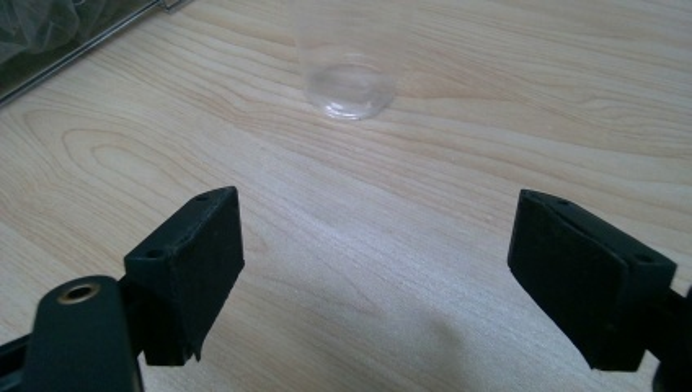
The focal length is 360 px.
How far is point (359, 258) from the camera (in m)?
0.138
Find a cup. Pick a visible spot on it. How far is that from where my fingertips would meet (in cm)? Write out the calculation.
Where the fingertips would meet: at (373, 216), depth: about 11.2 cm
Cup: at (350, 30), depth: about 14.5 cm
Ahead = object depth - fingertip depth = 14.5 - 11.2 = 3.3 cm
Right of the fingertips: about -0.7 cm
Down from the fingertips: about -7.4 cm
Distance = sqrt(ahead^2 + right^2 + down^2) = sqrt(3.3^2 + (-0.7)^2 + (-7.4)^2) = 8.1 cm
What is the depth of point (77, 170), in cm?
16.2
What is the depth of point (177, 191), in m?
0.155
